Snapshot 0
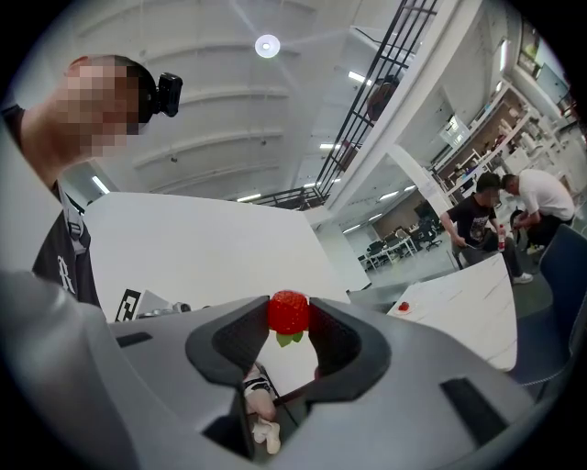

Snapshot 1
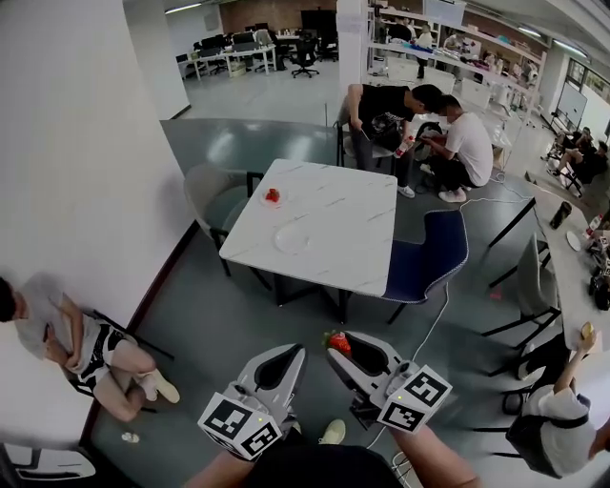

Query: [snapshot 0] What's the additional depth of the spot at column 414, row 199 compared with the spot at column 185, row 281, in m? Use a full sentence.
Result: The camera's distance to the spot at column 414, row 199 is greater than its distance to the spot at column 185, row 281 by 4.33 m.
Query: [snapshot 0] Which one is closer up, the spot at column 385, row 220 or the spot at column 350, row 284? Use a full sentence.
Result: Between the spot at column 385, row 220 and the spot at column 350, row 284, the lens is nearest to the spot at column 350, row 284.
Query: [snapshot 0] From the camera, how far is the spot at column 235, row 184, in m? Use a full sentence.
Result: Along the camera's viewing axis, the spot at column 235, row 184 is 5.82 m out.
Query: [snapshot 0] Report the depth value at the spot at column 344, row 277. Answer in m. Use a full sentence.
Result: Looking through the camera, the spot at column 344, row 277 is about 4.52 m away.
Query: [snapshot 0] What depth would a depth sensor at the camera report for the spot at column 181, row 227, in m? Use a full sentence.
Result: Looking through the camera, the spot at column 181, row 227 is about 1.20 m away.
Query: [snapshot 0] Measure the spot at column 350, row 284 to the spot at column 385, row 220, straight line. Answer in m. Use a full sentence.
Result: The actual distance between the spot at column 350, row 284 and the spot at column 385, row 220 is close to 4.30 m.
